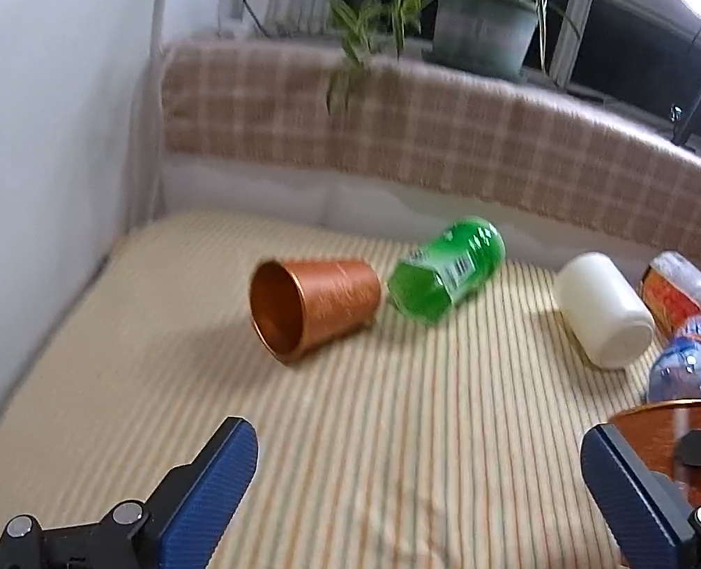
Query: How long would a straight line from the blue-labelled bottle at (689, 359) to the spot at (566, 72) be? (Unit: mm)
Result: 1043
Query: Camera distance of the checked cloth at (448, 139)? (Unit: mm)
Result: 440
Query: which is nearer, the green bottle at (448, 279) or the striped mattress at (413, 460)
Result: striped mattress
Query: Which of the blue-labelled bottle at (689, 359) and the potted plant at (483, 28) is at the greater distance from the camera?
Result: potted plant
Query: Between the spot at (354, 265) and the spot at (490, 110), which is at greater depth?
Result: spot at (490, 110)
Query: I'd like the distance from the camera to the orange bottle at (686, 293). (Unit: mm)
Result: 360
